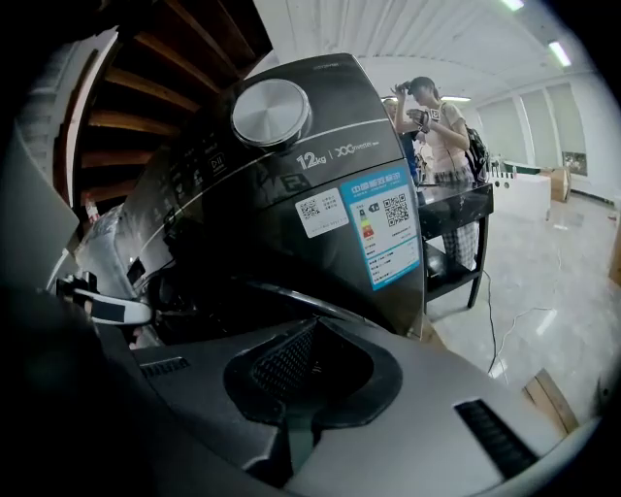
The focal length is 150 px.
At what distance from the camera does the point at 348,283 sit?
14.0cm

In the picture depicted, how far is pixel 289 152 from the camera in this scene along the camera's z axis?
4.08 inches

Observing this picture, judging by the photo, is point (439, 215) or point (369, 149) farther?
point (439, 215)

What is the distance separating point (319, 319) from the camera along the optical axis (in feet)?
0.32

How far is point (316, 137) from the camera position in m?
0.10

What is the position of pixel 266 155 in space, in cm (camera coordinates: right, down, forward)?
(-4.2, -7.5, 10.4)

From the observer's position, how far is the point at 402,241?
13.0 centimetres

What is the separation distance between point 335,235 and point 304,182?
0.168 ft

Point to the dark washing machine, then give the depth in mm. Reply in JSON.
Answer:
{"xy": [290, 183], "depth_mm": 112}

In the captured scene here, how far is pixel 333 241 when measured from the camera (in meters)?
0.13

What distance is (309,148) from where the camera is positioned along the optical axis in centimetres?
10.2

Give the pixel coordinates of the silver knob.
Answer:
[272, 112]

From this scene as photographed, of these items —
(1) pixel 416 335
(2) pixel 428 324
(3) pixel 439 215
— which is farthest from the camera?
(2) pixel 428 324

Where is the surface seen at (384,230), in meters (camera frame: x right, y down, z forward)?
(0.059, -0.016, 0.125)

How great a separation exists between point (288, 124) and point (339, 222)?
0.09 m

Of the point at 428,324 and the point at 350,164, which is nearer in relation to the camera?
the point at 350,164

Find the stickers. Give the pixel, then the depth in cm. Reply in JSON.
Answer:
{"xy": [383, 233], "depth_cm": 12.6}

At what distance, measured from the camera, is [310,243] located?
4.99 inches

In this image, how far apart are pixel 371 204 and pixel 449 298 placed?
1.29 metres

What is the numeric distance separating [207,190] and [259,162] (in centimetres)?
5.8
